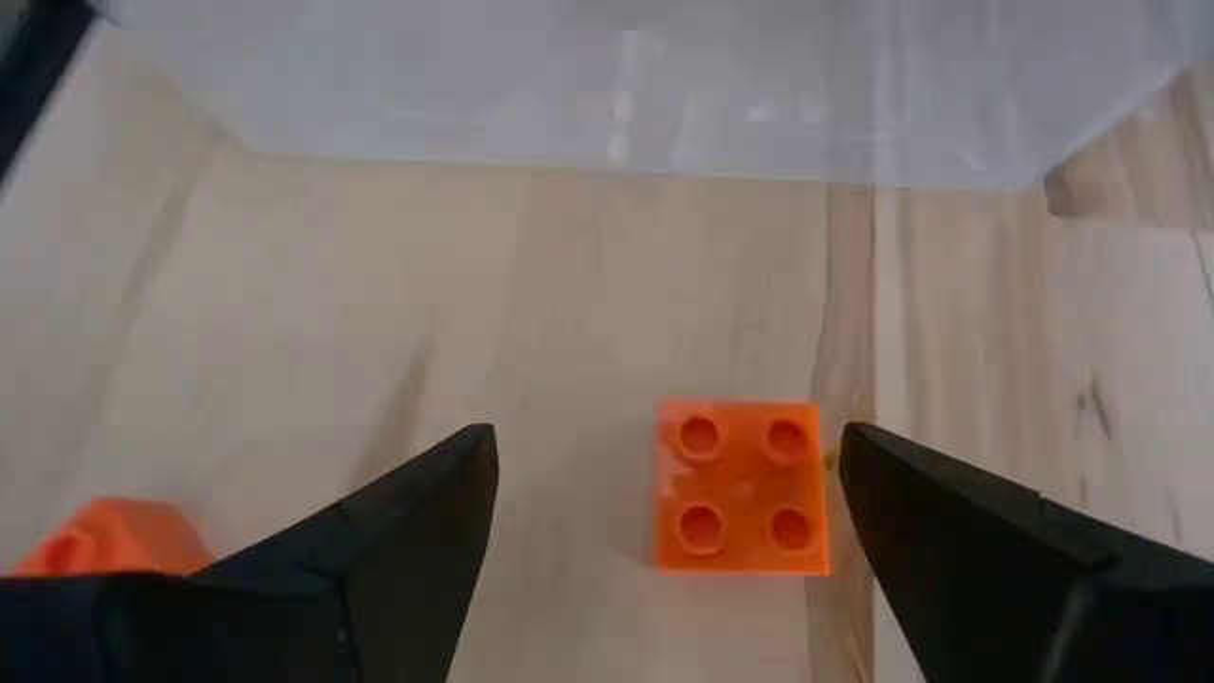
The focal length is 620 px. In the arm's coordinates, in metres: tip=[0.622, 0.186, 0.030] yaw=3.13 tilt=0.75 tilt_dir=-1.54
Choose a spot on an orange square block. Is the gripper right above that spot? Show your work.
Orange square block: at (746, 482)
Going straight down, the gripper lands at: (678, 450)
Error right in the picture ≈ 0.012 m
Error up in the picture ≈ -0.006 m
Picture right, in the arm's axes = (cos(yaw), sin(yaw)) = (cos(3.13), sin(3.13)) = (-1.000, 0.012)
Picture up, in the arm's axes = (-sin(yaw), cos(yaw)) = (-0.012, -1.000)
Move = error right × picture right + error up × picture up = 0.012 × (-1.000, 0.012) + (-0.006) × (-0.012, -1.000) = (-0.012, 0.006) m
Goal = tip + move = (0.622, 0.186) + (-0.012, 0.006) = (0.610, 0.192) m
Distance to move = √((-0.012)² + 0.006²) = 0.013 m
Lined up (within 0.02 m)? 0.013 < 0.02, so yes
